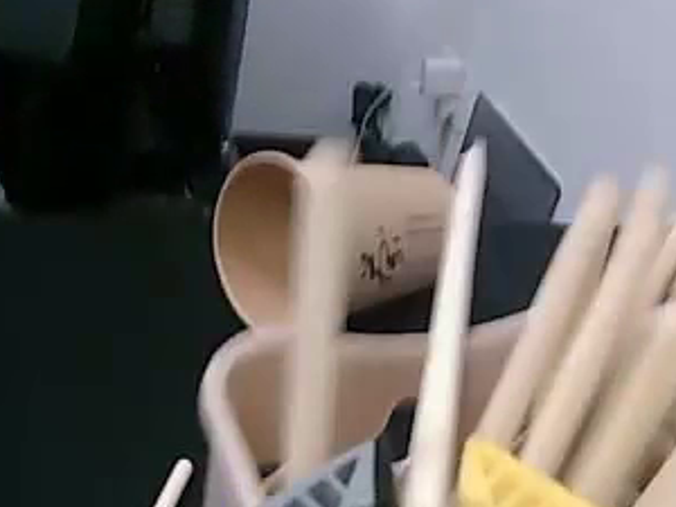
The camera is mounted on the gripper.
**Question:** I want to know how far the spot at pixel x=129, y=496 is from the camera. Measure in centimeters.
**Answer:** about 33.4 centimeters

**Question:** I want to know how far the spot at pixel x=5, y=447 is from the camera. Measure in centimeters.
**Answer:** about 34.3 centimeters

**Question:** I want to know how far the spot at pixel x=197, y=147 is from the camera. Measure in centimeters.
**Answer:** about 155.9 centimeters

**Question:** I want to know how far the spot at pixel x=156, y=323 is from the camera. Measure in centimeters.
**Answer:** about 40.2 centimeters

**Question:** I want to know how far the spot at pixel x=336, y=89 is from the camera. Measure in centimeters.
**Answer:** about 157.0 centimeters

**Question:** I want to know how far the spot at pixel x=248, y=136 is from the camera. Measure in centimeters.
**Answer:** about 160.0 centimeters

